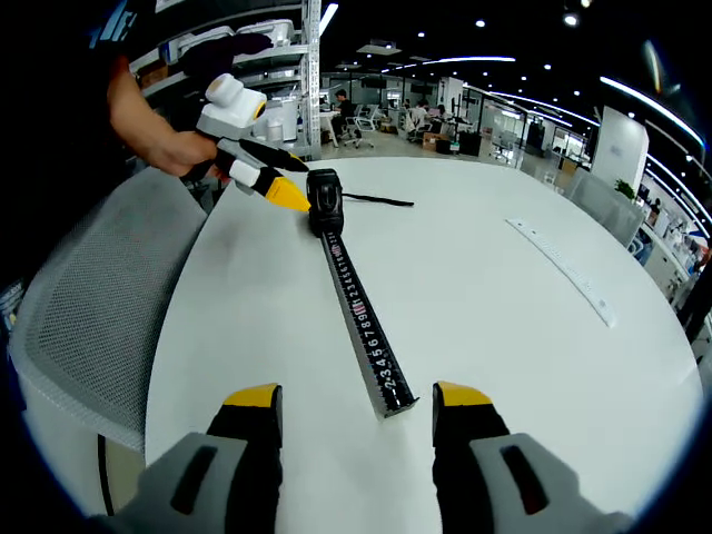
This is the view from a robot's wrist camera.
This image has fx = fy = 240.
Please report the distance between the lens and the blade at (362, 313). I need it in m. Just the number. 0.216
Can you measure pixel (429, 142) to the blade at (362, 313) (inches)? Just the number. 191.3
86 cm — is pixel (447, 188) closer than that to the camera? Yes
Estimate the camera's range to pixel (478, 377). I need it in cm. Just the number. 17.6
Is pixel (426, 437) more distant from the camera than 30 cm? No
